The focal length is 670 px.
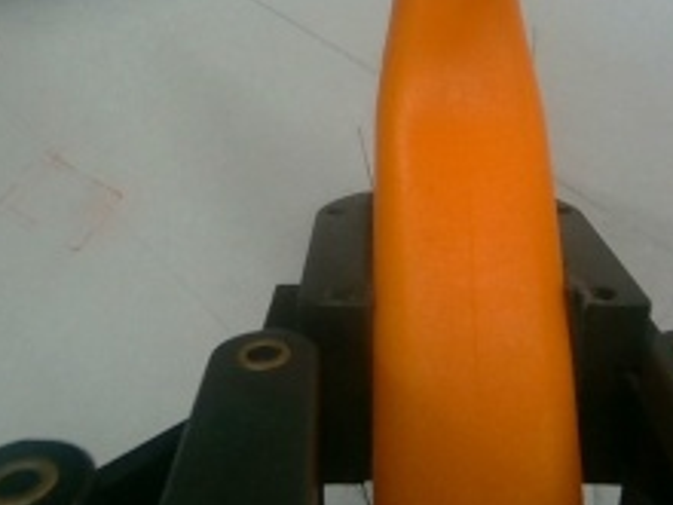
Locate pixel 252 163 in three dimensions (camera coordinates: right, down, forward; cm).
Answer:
(-2.6, -2.9, 21.3)

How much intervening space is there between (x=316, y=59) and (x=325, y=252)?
0.150m

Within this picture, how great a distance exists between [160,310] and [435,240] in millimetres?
135

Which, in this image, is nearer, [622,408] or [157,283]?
[622,408]

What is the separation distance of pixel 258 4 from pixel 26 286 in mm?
127

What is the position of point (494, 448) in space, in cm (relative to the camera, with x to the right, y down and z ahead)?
(1.7, 2.1, 7.1)

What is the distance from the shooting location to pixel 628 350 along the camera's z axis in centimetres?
7.7

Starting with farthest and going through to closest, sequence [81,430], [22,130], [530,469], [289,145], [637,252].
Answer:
[22,130] > [289,145] > [81,430] > [637,252] > [530,469]

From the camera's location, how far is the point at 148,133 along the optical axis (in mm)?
231

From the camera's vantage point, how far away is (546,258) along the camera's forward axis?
0.260 ft

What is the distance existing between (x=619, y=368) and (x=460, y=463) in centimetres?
2.3

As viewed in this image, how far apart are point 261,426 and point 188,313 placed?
0.136m

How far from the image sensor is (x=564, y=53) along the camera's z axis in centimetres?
20.0

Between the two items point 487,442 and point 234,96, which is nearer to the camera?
point 487,442

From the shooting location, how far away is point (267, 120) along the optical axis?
0.720 ft

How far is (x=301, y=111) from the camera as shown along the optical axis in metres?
0.217

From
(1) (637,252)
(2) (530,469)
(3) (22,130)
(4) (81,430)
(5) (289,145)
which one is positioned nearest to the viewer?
(2) (530,469)

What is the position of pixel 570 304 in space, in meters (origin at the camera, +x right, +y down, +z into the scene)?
(0.028, 0.006, 0.078)

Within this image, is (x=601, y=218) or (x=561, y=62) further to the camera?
(x=561, y=62)

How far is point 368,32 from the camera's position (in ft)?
0.740

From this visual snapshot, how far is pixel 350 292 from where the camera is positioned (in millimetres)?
81

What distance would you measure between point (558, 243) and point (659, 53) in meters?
0.142

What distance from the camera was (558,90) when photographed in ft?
0.639
